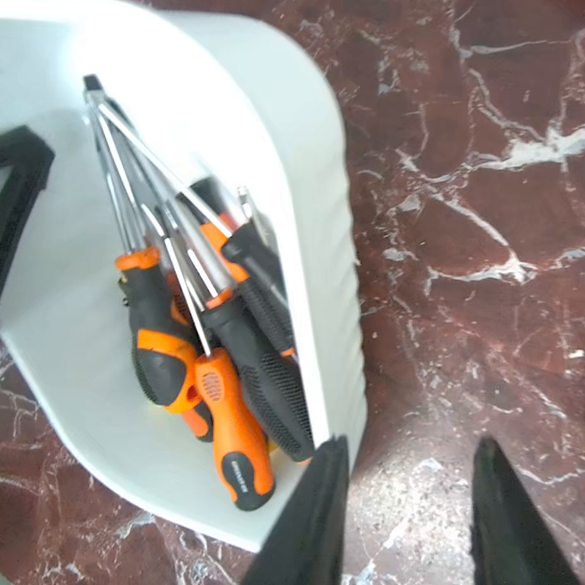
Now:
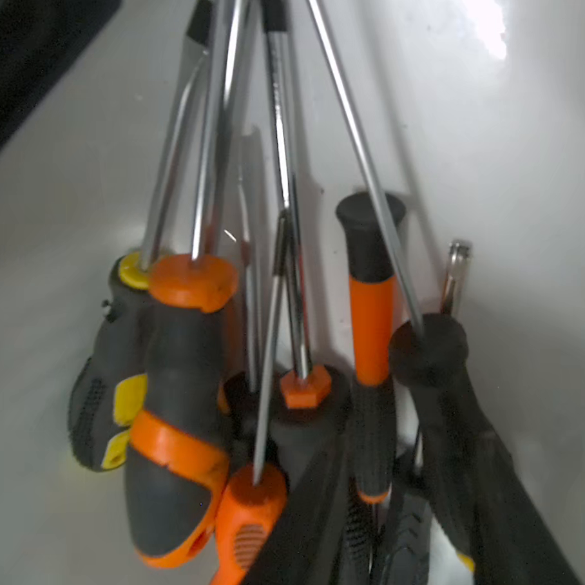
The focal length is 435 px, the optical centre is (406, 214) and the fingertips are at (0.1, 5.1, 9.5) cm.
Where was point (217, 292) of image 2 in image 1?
[144, 257]
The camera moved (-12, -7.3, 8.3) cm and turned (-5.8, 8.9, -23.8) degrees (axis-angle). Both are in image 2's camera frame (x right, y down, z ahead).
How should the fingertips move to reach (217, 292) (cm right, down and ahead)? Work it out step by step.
In image 1: (144, 257)
Lens distortion: small
With the camera's turn undone = (144, 257) rotated by (5.8, -8.9, 23.8) degrees = (56, 78)
Disparity in y = 78 - 292 = -214 px
Pixels from centre = 78 - 214 = -136 px
Depth = (focal length * move down - pixels from centre * move ahead) / disparity = (435 * (-7.3) - (-136) * 8.3) / (-214) = (-3175.5 - (-1128.8)) / (-214) = -2046.7 / (-214) = 9.6 cm
Right of the camera = (x - centre x) * depth / focal length = (217 - 406) * 9.6 / 435 = -4.2 cm
Down from the camera = (y - centre y) * depth / focal length = (292 - 214) * 9.6 / 435 = 1.7 cm
From the fingertips = (right, down, depth) - fingertips = (-4.2, 1.7, 9.6) - (0.1, 5.1, 9.5) = (-4.3, -3.4, 0.1) cm
Between the fingers? no
